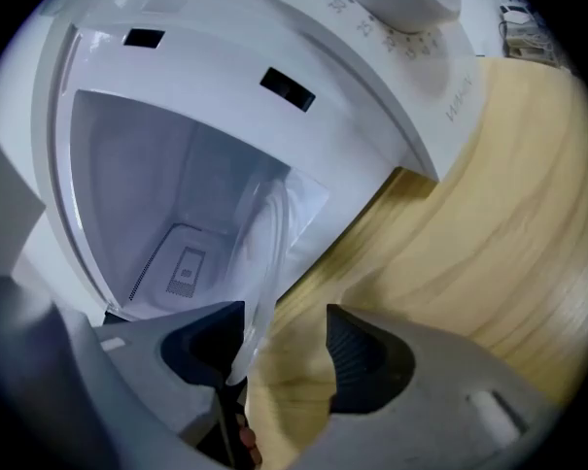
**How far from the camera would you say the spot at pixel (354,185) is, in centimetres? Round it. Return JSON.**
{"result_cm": 9}

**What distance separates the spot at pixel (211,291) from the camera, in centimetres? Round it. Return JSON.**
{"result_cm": 28}

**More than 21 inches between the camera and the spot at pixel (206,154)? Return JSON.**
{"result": false}

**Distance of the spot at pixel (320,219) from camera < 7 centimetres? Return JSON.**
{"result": false}

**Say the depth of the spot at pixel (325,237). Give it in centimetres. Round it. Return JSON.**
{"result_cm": 11}

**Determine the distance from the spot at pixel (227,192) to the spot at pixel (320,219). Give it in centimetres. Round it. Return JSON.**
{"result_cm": 30}

